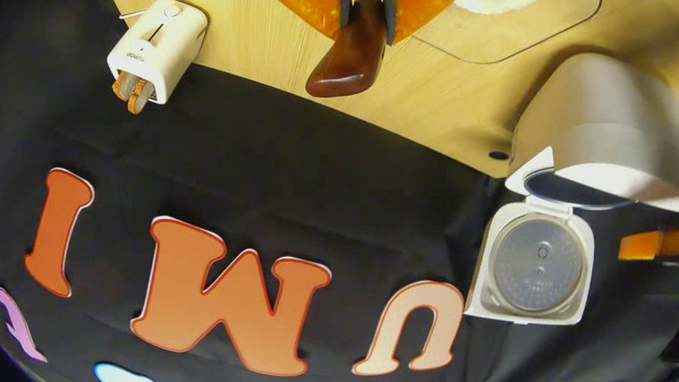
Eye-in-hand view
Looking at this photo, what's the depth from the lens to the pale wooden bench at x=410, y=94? The estimated depth of the pale wooden bench at x=410, y=94 from the camera is 50.5 cm.
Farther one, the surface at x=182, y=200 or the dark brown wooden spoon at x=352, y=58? Of the two, the surface at x=182, y=200 and the dark brown wooden spoon at x=352, y=58, the farther is the surface at x=182, y=200.
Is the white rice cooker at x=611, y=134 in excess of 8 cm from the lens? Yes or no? Yes.
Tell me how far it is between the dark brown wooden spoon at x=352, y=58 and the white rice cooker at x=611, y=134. Straight-line distance, the dark brown wooden spoon at x=352, y=58 to the white rice cooker at x=611, y=134: 26.4 cm.
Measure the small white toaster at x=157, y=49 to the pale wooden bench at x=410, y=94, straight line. The small white toaster at x=157, y=49 and the pale wooden bench at x=410, y=94 sit about 45.5 cm from each other.
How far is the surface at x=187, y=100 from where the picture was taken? The distance between the lens and the surface at x=187, y=100 is 52.3 cm.
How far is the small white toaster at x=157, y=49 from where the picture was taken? The small white toaster at x=157, y=49 appears at a camera distance of 32.2 cm.
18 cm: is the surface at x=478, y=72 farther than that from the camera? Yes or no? Yes.
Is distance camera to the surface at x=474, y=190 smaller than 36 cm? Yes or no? No.
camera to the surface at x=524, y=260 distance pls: The z-distance from the camera to the surface at x=524, y=260 is 39.7 cm.
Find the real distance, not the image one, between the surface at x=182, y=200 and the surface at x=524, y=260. As the crow flies, the surface at x=182, y=200 to the surface at x=524, y=260 is 62.2 cm.
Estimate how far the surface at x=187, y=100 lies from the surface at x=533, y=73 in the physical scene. In the real scene, the surface at x=533, y=73 and the surface at x=187, y=100 are separated by 64.6 cm, point to point.
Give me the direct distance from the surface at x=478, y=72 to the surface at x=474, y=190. The straight-line distance between the surface at x=478, y=72 and the surface at x=474, y=190 is 48.0 cm.
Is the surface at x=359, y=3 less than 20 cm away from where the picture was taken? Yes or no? Yes.
